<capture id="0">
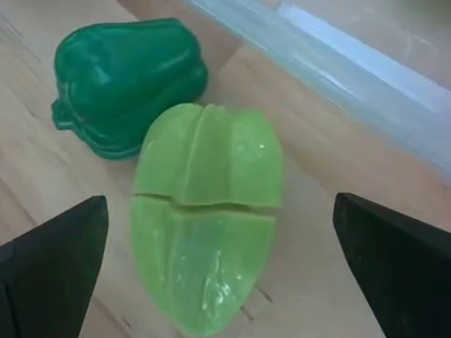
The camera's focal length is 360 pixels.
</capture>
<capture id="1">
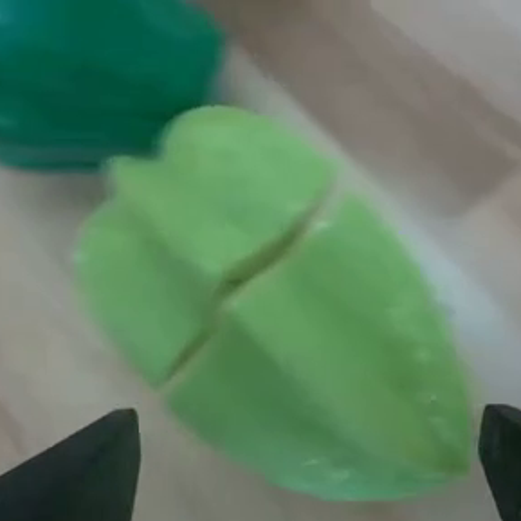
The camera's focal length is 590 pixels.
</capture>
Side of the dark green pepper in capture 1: left.
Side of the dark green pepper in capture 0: left.
